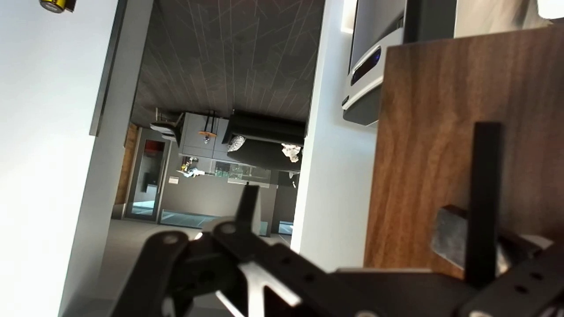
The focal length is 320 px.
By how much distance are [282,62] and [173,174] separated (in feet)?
15.684

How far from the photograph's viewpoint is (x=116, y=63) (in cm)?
203.7

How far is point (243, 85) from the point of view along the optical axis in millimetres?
4298

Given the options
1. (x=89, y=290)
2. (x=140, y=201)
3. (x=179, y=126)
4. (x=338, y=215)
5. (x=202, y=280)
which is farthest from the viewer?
(x=140, y=201)

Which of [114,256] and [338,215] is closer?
[338,215]

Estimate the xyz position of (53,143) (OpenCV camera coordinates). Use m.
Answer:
(-1.311, -0.095, 1.838)

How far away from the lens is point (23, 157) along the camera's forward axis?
1.801 m

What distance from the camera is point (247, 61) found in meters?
3.618

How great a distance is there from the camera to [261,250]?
96mm

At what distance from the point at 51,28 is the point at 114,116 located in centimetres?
58.8

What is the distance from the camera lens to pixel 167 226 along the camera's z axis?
7.119 meters

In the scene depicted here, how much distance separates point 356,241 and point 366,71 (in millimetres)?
537

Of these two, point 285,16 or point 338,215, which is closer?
point 338,215

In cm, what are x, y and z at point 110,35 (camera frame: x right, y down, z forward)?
(-104.7, -74.8, 194.7)

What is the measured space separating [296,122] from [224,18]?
287.3 cm

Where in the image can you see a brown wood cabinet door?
[418,154]

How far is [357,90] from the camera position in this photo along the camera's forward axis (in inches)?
29.96

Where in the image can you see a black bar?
(485, 198)

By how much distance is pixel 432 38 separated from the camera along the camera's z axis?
0.593 meters
